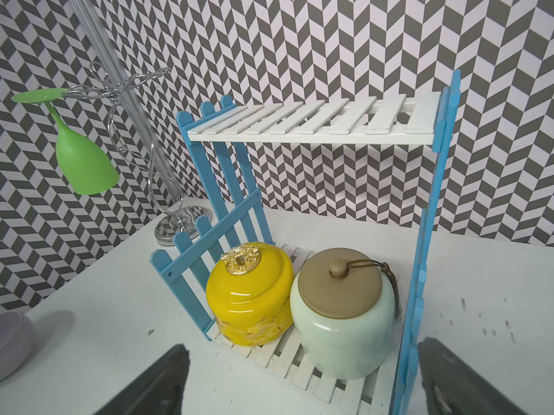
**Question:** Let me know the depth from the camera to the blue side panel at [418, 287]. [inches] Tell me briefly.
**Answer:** It's roughly 8.2 inches from the lens.

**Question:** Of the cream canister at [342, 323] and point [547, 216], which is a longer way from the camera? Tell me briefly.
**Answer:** Point [547, 216] is further.

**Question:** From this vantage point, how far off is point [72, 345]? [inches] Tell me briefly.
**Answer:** Looks like 16.1 inches.

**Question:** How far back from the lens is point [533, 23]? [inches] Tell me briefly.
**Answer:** 11.0 inches, roughly.

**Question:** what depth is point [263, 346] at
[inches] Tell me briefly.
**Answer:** I'd say 13.1 inches.

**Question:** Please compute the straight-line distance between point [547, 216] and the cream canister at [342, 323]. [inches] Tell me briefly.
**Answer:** roughly 16.6 inches

